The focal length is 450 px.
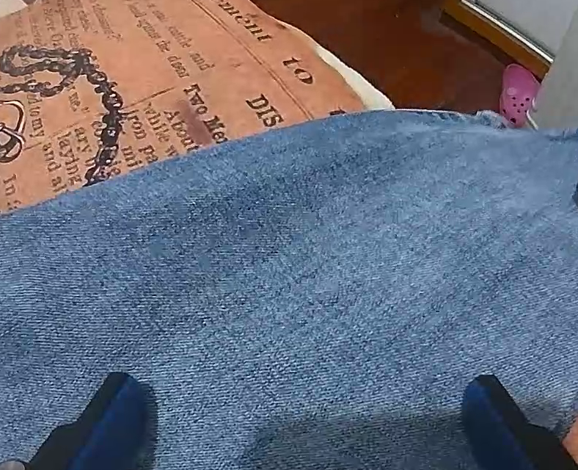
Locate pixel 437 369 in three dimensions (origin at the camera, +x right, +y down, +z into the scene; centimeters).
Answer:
(3.9, 3.5, 11.1)

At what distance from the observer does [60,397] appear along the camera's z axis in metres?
0.101

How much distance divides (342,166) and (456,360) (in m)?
0.075

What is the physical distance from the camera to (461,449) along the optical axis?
97mm

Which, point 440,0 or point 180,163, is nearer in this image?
point 180,163

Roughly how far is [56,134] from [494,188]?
18.8cm

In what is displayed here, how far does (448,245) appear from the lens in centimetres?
13.5

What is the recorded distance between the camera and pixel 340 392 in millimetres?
107

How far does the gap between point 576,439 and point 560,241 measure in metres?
0.068

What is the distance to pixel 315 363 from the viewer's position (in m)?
0.112

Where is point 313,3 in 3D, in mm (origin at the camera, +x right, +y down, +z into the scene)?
(64, -655, 1155)

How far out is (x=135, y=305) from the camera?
118mm

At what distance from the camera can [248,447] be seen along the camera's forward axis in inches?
3.86

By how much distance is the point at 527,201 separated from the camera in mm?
150

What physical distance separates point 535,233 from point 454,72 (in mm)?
1008

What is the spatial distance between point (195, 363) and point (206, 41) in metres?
0.184

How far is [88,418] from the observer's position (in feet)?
0.273

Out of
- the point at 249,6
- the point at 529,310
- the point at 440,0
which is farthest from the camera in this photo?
the point at 440,0

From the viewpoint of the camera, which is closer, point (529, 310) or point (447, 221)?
point (529, 310)

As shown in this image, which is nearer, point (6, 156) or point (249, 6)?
point (6, 156)

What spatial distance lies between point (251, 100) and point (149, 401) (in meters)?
0.141

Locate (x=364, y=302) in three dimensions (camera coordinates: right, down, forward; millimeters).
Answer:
(21, 19, 123)

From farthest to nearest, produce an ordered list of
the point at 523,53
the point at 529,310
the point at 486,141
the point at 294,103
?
the point at 523,53 → the point at 294,103 → the point at 486,141 → the point at 529,310
